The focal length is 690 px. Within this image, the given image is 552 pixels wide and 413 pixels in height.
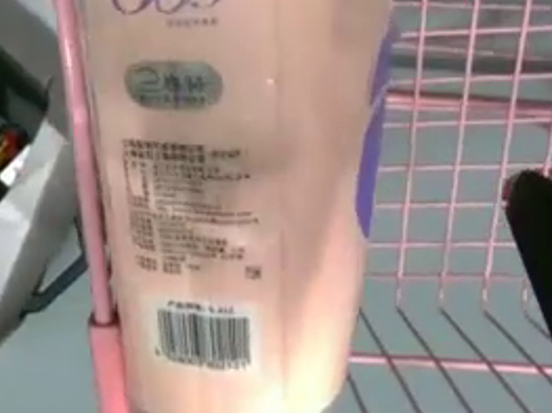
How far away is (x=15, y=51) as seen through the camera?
0.663 m

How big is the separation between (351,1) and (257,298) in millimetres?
82

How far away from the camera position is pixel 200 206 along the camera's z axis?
181 millimetres

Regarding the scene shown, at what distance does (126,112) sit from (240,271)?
0.052m

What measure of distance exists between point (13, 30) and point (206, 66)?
1.835 feet

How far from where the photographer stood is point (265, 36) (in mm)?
165

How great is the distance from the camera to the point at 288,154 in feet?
0.589

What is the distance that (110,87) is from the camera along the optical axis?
0.574ft

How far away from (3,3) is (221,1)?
22.01 inches

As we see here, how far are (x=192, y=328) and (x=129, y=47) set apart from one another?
8.1 cm

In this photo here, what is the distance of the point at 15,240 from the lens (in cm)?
73.9

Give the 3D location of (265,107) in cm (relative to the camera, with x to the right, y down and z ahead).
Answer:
(-0.3, -2.4, 17.2)

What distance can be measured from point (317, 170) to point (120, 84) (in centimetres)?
5.7

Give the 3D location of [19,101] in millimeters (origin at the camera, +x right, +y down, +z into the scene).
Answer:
(-267, -109, 695)

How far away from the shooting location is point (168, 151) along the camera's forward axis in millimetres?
176

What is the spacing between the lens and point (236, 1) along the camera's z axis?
16.0 cm

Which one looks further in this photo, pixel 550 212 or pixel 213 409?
pixel 213 409

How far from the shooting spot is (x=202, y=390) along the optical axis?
20.6cm

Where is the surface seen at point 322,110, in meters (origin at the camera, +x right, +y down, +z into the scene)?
(0.011, -0.025, 0.181)
